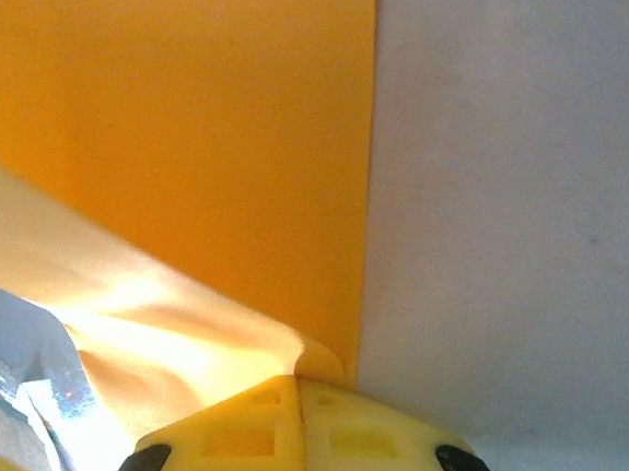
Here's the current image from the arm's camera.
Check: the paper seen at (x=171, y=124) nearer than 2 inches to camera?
No

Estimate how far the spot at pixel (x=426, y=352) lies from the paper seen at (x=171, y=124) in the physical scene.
About 2.2 inches

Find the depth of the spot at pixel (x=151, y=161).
About 3.0 inches

